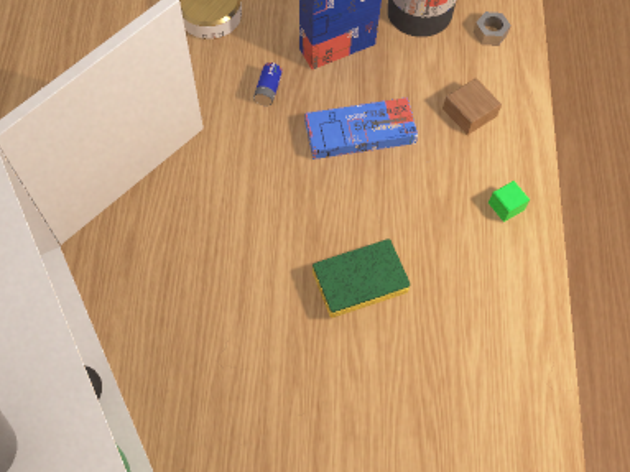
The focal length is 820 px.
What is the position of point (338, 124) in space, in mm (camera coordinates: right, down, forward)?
(27, -139, 1015)

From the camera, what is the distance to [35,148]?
0.798 m

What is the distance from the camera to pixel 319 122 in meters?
1.016

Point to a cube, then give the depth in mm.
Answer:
[509,201], 963 mm

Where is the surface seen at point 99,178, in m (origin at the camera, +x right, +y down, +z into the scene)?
(-0.247, -0.066, 0.924)

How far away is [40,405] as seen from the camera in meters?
0.637

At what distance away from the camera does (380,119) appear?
101.9 cm

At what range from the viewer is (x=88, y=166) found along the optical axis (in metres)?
0.890

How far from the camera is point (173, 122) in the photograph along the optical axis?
3.166ft

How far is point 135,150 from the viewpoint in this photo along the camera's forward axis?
3.092ft

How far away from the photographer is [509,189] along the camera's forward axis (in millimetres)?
970
